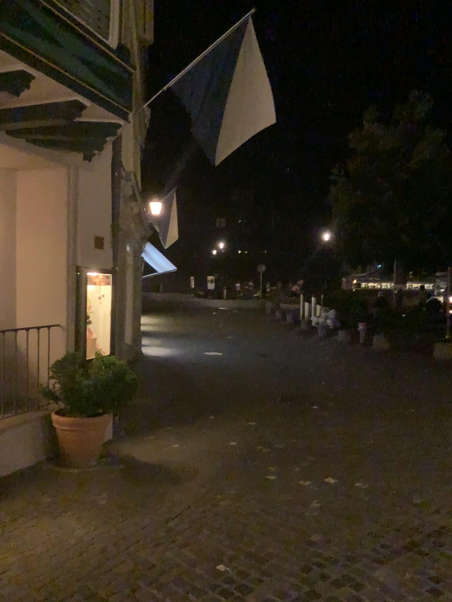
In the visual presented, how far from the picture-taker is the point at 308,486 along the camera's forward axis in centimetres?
430

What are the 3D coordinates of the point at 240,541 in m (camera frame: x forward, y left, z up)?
(3.31, -0.10, -1.63)

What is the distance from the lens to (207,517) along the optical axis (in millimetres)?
3654

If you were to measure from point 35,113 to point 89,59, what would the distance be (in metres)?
0.57

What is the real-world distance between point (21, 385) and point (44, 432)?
51cm

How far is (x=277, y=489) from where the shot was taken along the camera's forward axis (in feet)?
13.9

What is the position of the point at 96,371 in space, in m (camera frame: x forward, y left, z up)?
(4.68, 1.20, -0.72)

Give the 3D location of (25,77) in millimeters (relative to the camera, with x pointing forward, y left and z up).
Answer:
(3365, 1339, 1459)

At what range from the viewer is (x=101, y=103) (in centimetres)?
400

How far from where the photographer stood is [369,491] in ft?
13.8

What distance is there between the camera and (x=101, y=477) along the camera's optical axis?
172 inches

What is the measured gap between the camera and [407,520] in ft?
12.2

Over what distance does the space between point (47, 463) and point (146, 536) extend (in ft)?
5.73

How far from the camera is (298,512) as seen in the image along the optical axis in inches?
149

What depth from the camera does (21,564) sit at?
2.95 metres
